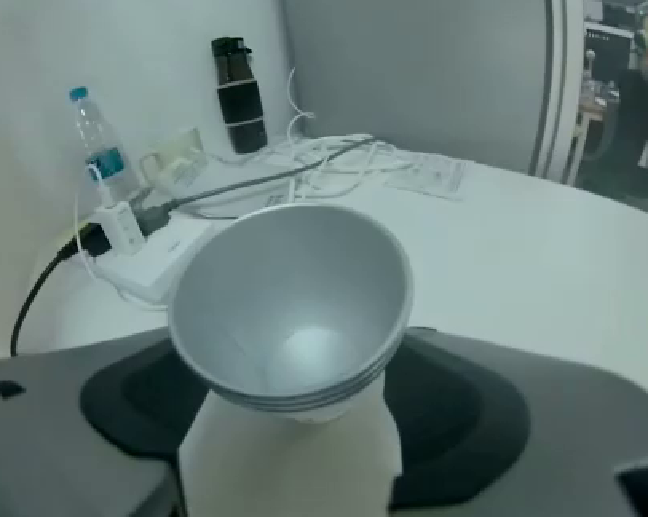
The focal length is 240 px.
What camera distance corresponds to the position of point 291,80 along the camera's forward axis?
1.620ft

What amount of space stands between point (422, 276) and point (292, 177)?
24.7 centimetres

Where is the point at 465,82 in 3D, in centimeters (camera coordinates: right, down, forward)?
(26.9, -30.3, 33.5)

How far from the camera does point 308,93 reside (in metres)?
0.493

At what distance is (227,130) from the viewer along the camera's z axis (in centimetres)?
46.0

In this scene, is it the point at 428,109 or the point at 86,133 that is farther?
the point at 428,109

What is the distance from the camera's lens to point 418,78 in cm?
36.8

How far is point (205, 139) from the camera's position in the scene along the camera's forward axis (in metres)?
0.437

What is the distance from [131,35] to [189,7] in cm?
14.0

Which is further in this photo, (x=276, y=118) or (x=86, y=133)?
(x=276, y=118)

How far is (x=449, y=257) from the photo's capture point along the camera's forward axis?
242 mm

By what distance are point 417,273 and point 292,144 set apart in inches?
16.79

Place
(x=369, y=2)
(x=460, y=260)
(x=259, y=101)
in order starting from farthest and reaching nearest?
(x=259, y=101)
(x=369, y=2)
(x=460, y=260)

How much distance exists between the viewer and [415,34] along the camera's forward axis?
31.2cm

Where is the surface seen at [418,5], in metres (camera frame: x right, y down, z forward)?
(0.188, -0.432, 0.272)

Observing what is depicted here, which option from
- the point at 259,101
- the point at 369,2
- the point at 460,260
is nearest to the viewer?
the point at 460,260

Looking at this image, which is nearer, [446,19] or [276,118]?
[446,19]

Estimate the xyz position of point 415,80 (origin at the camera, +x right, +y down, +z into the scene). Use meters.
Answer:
(0.187, -0.330, 0.372)

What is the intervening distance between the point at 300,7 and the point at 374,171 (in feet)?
1.387

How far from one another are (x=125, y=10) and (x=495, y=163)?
759mm

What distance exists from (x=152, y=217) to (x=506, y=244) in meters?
0.433

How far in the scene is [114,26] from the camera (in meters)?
0.197

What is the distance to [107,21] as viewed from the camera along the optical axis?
0.184m
